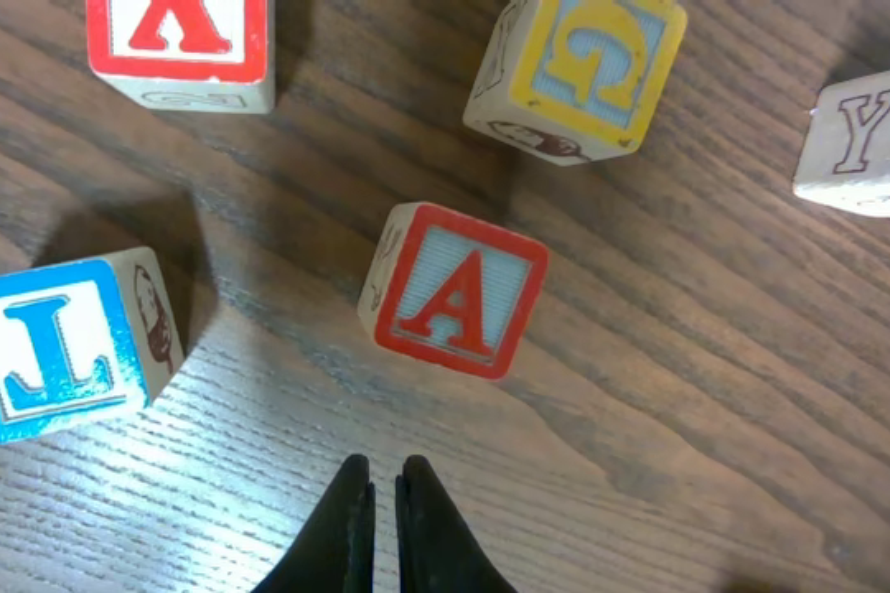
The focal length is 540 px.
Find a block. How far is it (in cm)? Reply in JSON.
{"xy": [60, 328], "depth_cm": 9.6}
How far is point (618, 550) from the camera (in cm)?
15.7
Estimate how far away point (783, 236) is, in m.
0.15
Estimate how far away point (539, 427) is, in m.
0.15
